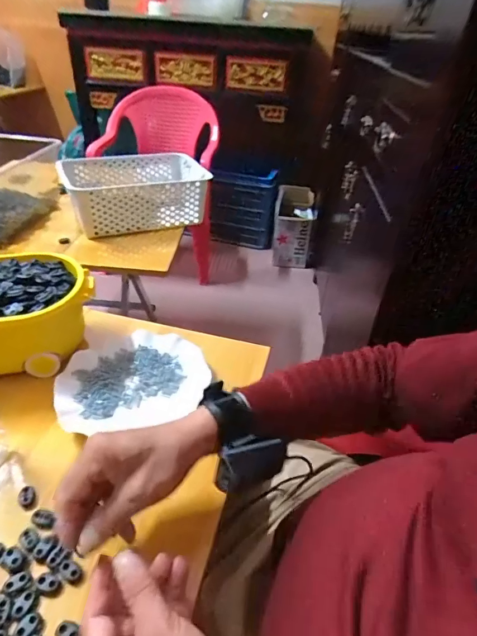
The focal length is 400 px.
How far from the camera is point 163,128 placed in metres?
1.592

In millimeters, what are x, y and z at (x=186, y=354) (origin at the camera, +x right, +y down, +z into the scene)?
(-71, 50, 551)

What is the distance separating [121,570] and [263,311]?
4.513 feet

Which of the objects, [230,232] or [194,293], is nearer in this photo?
[194,293]

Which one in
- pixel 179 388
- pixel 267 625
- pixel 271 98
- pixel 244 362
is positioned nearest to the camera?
pixel 267 625

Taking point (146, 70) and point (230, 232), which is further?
point (230, 232)

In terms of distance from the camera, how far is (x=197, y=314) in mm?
1600

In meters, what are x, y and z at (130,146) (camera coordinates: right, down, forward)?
(-0.457, -0.728, 1.712)

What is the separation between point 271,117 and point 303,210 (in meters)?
0.409

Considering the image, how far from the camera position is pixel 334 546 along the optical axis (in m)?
0.397

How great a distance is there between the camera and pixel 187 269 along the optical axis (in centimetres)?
183.8

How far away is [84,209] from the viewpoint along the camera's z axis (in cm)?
81.5

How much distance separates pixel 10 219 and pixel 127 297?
54.1 centimetres

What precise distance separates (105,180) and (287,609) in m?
0.926

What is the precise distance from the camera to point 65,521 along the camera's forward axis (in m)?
0.302

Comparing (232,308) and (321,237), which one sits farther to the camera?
(321,237)

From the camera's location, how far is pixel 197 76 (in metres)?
1.566

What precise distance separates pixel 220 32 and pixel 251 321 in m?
1.010

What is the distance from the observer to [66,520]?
0.994 ft

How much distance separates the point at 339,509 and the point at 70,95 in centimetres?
268.2

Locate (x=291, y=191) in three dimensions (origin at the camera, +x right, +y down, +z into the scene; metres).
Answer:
(0.228, -0.539, 1.723)

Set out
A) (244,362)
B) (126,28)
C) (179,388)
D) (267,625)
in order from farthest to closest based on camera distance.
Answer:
1. (126,28)
2. (244,362)
3. (179,388)
4. (267,625)

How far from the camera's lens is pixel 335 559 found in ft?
1.285
